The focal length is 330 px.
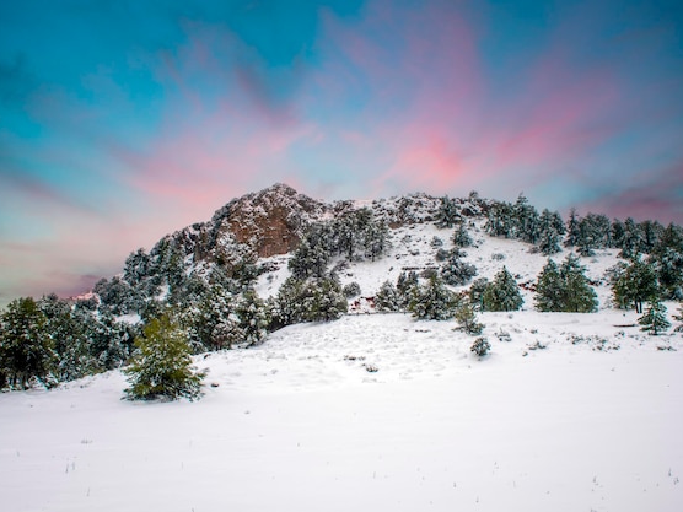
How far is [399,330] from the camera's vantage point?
3285cm

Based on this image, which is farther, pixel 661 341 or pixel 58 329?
pixel 58 329

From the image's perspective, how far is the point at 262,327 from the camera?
1495 inches

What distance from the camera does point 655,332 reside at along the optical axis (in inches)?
1067

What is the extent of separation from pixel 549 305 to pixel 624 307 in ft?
35.1

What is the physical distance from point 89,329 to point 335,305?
160 feet

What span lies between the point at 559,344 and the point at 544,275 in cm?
2688

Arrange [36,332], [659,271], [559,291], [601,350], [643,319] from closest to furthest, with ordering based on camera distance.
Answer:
1. [36,332]
2. [601,350]
3. [643,319]
4. [559,291]
5. [659,271]

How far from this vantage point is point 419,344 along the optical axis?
28.2m

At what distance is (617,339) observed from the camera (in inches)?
1020

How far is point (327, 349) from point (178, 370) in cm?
1516

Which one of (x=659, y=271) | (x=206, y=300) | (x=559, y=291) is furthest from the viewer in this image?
(x=659, y=271)

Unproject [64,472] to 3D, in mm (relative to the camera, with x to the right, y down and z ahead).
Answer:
(-6029, 4700, 7111)

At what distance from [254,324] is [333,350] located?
12172 millimetres

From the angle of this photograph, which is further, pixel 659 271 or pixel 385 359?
pixel 659 271

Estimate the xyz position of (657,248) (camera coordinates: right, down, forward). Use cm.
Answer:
(6347, -147, 6765)

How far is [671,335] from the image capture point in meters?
25.9

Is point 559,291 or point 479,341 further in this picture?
point 559,291

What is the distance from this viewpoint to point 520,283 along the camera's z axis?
71811 mm

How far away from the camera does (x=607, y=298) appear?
5685cm

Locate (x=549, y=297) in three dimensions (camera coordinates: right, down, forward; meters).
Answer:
(29.92, 6.02, 48.24)

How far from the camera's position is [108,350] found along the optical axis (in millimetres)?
55991

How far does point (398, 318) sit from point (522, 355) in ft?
53.4
